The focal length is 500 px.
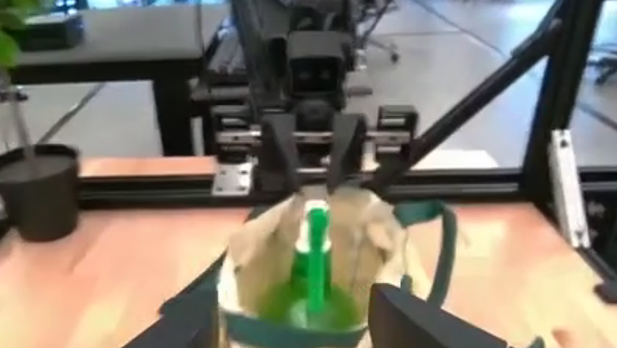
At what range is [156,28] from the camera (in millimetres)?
1158

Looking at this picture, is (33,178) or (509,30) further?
(509,30)

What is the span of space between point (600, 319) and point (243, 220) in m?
0.417

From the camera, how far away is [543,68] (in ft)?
2.289

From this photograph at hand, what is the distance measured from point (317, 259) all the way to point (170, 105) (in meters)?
0.717

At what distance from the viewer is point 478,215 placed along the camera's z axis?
705 millimetres

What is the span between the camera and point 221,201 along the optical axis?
70.3 centimetres

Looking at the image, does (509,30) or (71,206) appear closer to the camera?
(71,206)

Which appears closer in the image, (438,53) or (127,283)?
(127,283)

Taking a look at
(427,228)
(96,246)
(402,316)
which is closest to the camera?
(402,316)

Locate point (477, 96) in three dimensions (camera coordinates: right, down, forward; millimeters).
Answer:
(212, -97, 681)

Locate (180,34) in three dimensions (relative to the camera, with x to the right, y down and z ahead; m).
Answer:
(-0.280, -0.301, 1.087)

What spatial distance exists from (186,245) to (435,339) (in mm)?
572

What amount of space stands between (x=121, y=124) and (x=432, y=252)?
299.8 cm

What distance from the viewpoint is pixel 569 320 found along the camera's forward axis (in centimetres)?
52.0

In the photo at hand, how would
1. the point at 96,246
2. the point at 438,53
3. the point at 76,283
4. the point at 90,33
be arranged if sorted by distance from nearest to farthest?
1. the point at 76,283
2. the point at 96,246
3. the point at 90,33
4. the point at 438,53

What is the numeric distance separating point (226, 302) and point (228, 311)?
1.6cm

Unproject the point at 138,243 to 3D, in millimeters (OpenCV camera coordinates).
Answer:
(-219, 89, 619)

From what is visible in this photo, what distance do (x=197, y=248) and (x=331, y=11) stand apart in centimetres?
31.8

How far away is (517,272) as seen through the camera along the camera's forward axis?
590 mm

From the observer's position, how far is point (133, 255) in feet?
1.948

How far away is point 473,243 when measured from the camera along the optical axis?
645 millimetres

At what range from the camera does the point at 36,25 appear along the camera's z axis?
94.6 centimetres
